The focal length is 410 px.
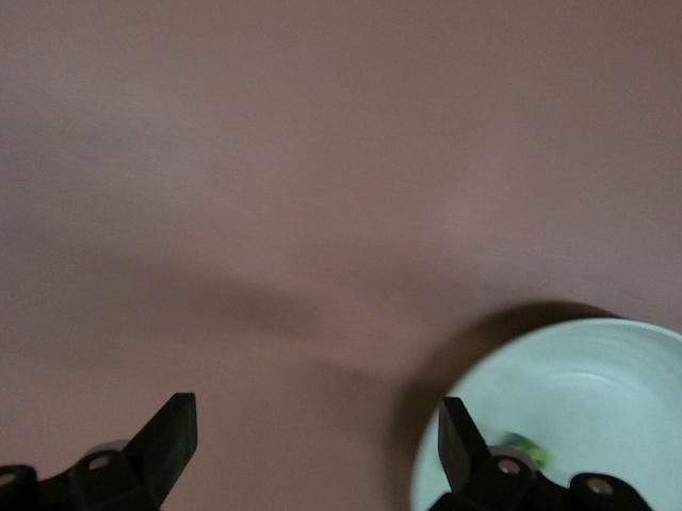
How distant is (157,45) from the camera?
0.222m

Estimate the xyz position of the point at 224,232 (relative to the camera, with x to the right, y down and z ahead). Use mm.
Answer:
(-68, -16, 234)

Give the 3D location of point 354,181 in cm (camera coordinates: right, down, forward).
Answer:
(0.6, -4.5, 23.5)

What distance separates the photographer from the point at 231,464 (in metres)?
0.247

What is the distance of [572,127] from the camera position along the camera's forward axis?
238 mm

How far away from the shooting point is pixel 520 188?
0.240 metres

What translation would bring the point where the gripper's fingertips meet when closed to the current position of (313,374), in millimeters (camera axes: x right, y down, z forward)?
(-8, 5, 80)

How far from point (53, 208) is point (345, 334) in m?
0.179

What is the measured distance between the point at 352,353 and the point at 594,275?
0.501ft

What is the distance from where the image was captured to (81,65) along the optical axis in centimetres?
22.1

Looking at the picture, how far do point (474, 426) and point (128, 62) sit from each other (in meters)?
0.243

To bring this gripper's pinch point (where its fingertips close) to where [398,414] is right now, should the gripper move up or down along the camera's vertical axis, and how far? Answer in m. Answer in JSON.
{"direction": "down", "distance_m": 0.031}

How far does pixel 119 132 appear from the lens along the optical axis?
0.225m

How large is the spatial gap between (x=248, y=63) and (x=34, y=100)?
0.117 meters

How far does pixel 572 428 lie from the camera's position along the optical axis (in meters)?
0.250

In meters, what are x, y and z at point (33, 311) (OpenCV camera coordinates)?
(-0.176, 0.029, 0.232)

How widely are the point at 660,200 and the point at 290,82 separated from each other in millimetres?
228

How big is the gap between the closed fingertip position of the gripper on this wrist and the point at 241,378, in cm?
9.3

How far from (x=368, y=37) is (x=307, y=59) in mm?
36

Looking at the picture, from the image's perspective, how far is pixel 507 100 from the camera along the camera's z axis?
0.770ft

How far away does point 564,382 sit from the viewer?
24.7cm

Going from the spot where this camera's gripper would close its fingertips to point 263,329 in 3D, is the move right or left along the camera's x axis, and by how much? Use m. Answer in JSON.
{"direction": "left", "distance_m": 0.036}
